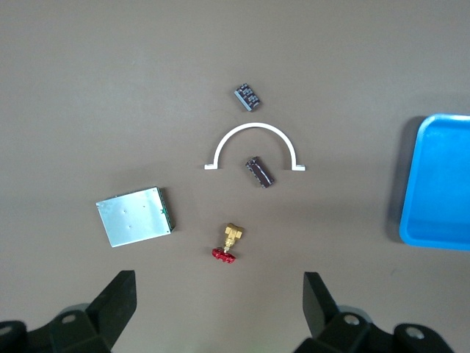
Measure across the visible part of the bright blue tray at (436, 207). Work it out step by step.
True size ≈ 26.3 cm
Opposite edges: (434, 115), (434, 247)
Size in the image = 247 − 115 = 132 px
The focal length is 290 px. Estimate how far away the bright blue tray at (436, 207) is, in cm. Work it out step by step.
Depth = focal length × true size ÷ size in the image = 290 × 26.3 ÷ 132 = 57.8 cm
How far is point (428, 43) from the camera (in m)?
0.54
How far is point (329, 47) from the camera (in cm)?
53.9
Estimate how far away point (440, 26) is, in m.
0.53
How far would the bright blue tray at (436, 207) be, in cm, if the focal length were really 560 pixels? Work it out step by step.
Depth = focal length × true size ÷ size in the image = 560 × 26.3 ÷ 132 = 111.6 cm
